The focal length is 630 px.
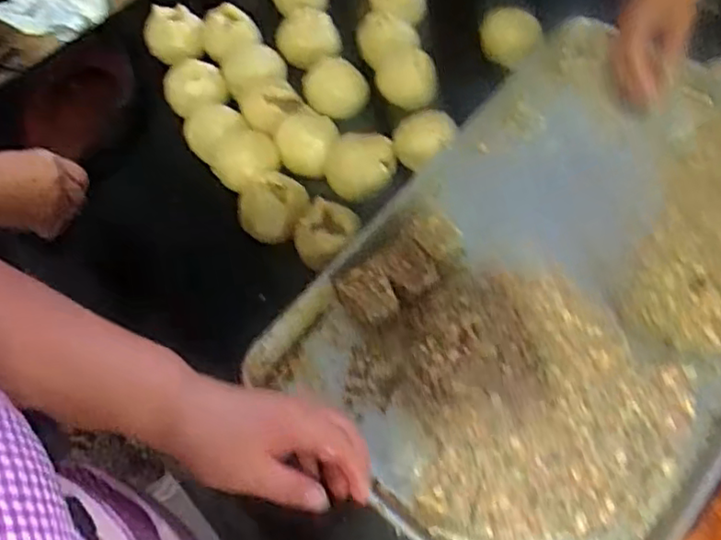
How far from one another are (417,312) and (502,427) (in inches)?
5.79

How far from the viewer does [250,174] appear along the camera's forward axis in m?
0.740

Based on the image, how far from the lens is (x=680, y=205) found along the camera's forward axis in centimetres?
62.7

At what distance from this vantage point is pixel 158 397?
0.396 meters

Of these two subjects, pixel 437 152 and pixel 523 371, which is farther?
pixel 437 152

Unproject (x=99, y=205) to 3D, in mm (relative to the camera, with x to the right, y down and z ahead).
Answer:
(-354, -87, 897)

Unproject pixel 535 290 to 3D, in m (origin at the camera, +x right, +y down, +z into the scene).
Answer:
(0.169, 0.019, 0.591)

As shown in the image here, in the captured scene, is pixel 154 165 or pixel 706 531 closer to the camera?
pixel 706 531

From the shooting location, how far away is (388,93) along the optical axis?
803mm

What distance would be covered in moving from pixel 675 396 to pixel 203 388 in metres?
0.392

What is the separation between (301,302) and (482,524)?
27.8 centimetres

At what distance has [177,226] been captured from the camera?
3.044ft

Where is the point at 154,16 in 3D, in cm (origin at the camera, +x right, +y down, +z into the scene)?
(-26.0, -32.2, 83.6)

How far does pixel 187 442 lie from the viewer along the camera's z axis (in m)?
0.397

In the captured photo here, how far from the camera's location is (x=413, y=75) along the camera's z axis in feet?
2.546

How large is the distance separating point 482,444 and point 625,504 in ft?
0.410

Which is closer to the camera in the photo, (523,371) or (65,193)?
(523,371)

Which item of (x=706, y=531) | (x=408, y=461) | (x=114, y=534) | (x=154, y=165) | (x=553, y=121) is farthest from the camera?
(x=154, y=165)

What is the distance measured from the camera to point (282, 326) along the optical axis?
635 mm

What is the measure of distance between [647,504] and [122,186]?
75.0 cm

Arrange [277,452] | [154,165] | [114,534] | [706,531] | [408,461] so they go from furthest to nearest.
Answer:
[154,165] → [408,461] → [706,531] → [277,452] → [114,534]

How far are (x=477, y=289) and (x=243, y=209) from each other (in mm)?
292

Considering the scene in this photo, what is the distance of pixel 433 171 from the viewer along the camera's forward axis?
71.7cm
